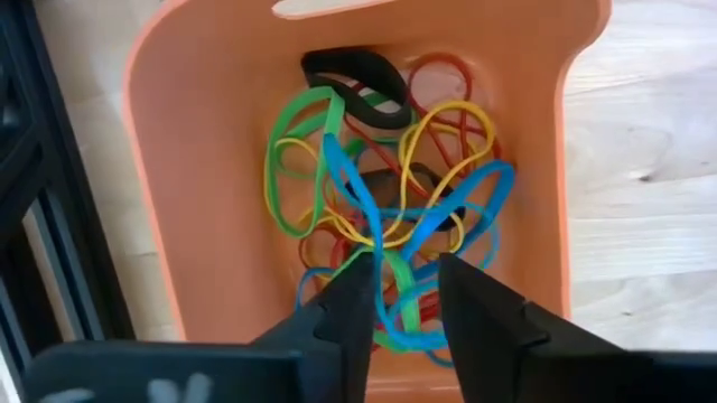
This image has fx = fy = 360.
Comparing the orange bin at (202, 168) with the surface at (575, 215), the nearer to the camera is the orange bin at (202, 168).
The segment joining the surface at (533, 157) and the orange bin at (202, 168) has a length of 5.2 inches.
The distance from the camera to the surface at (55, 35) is 7.8 inches.
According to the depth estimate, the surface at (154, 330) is 9.0 inches from the camera.
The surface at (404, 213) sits 6.0 inches from the camera.
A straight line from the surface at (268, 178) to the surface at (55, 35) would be 5.8 inches long.
